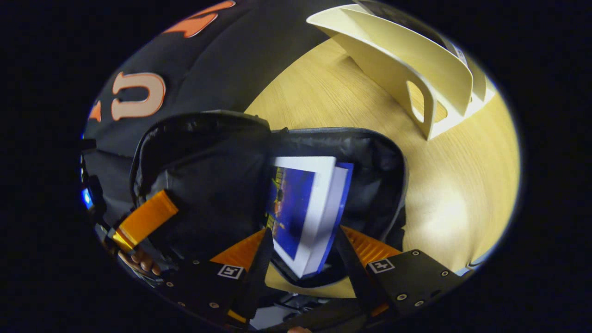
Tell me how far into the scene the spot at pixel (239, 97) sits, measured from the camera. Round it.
It's about 51 cm away.
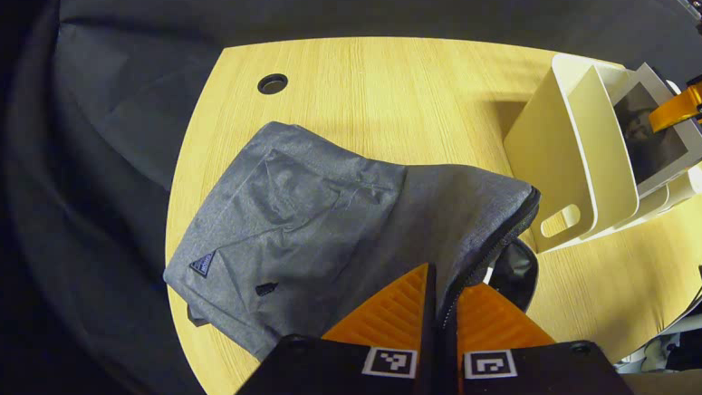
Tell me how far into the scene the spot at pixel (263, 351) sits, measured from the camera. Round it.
It's about 29 cm away.
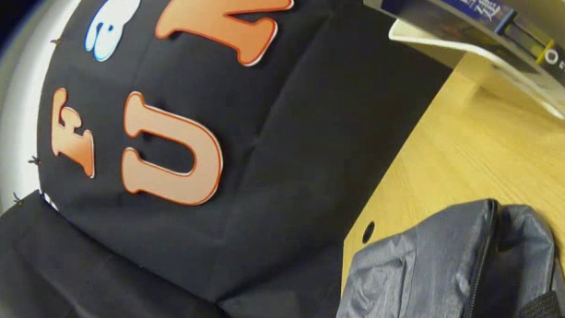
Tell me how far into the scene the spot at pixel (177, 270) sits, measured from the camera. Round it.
It's about 97 cm away.
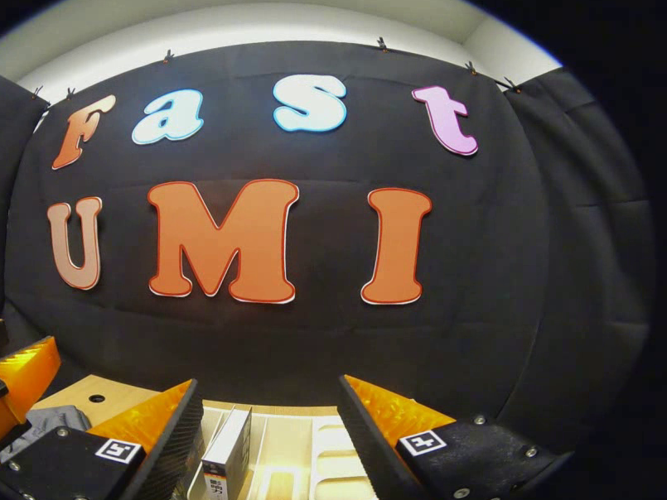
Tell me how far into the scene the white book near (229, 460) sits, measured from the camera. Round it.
It's about 21 cm away.
